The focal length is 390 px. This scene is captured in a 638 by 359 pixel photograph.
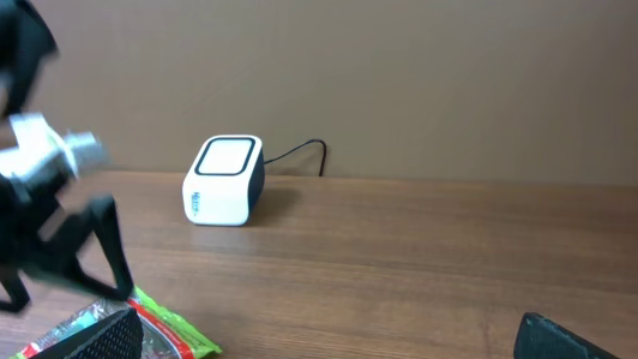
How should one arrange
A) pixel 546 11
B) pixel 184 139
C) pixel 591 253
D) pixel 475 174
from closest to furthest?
pixel 591 253 → pixel 546 11 → pixel 475 174 → pixel 184 139

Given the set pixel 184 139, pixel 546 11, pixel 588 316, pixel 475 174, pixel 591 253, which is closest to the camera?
pixel 588 316

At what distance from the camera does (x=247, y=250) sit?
0.461 m

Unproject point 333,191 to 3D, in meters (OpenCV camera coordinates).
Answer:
(0.023, 0.018, 0.591)

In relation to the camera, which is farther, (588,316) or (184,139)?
(184,139)

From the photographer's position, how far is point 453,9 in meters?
0.508

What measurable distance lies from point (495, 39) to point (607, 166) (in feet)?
0.827

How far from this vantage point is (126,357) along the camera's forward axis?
0.088 metres

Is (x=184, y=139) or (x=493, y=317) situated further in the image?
(x=184, y=139)

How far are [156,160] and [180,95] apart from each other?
13.7 cm

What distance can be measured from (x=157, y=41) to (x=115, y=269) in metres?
0.450

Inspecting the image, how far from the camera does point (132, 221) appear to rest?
1.777 ft

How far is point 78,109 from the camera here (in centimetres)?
69.4

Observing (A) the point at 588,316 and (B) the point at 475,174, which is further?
(B) the point at 475,174

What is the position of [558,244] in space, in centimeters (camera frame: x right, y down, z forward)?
(27.5, 7.4, 43.6)

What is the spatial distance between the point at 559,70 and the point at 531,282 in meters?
0.303

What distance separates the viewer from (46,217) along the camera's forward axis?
9.03 inches

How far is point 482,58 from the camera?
52.6cm

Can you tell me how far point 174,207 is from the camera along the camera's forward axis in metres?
0.574

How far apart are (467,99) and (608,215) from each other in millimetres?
237

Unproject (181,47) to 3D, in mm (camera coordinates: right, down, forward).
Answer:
(-211, -203, 606)

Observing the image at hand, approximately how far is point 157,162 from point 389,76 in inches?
17.10

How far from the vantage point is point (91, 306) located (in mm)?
347
